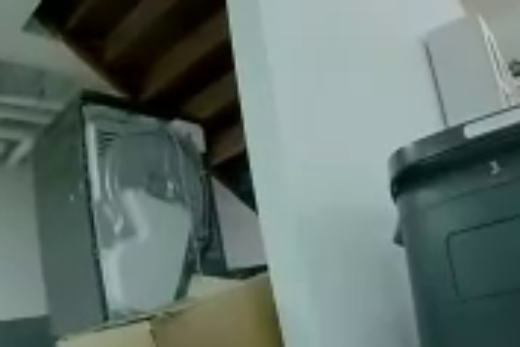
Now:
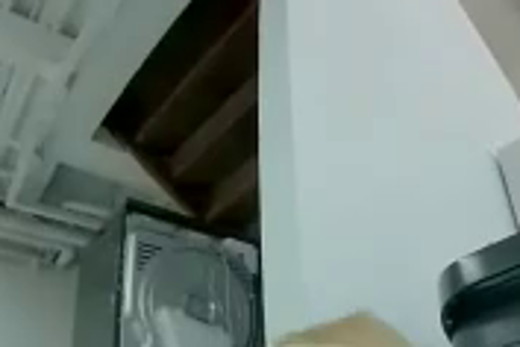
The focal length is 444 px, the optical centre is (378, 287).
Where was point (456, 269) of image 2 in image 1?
[401, 153]
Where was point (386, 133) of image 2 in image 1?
[333, 29]
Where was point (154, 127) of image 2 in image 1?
[86, 13]
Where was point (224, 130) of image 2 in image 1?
[160, 13]
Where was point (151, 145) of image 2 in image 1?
[82, 30]
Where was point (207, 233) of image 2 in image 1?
[154, 116]
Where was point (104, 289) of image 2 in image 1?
[66, 179]
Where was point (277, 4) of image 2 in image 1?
out of view
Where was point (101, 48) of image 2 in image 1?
out of view
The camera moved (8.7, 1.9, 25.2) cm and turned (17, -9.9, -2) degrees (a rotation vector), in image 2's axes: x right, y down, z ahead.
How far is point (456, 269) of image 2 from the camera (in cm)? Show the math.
Match in image 1: (401, 153)
Lens distortion: small
Corrected for the turn = (401, 153) rotated by (-17, 9.9, 2) degrees = (480, 290)
Parallax in x = 480 − 456 = 24 px
Pixels from centre = 480 − 378 = 102 px
Depth = (focal length × move right − pixels from centre × move ahead) / parallax = (444 × 8.7 − 102 × 25.2) / 24 = (3862.8 − 2570.4) / 24 = 1292.4 / 24 = 53.9 cm
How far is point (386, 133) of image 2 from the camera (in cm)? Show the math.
Match in image 1: (333, 29)
Lens distortion: too large to triangulate
Depth ≈ 104.3 cm
